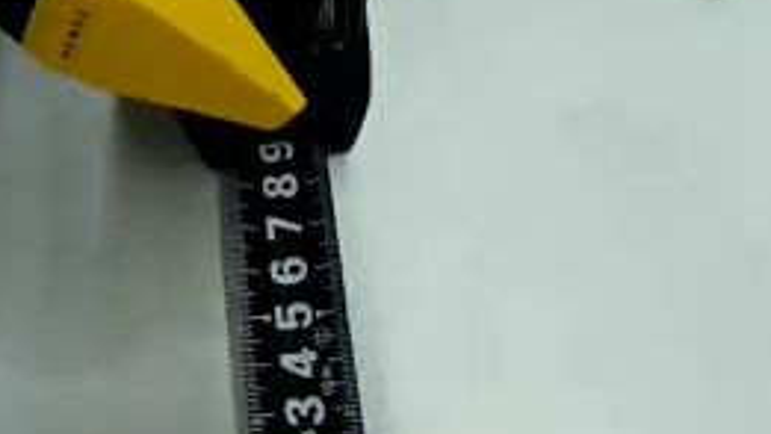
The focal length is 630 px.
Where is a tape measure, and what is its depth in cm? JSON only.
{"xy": [296, 376], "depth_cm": 12.0}
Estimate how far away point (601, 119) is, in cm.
15.9
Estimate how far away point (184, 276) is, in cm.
14.4
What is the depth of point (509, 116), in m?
0.160
